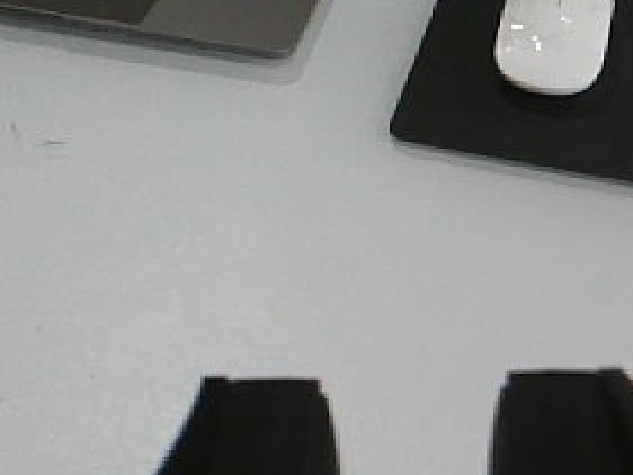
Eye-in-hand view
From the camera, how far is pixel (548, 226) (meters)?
About 0.500 m.
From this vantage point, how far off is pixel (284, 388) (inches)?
I'd say 4.4 in.
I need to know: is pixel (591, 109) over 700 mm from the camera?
No
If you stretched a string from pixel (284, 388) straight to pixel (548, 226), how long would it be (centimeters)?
40.4 cm or so.
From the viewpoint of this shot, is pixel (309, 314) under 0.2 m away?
No
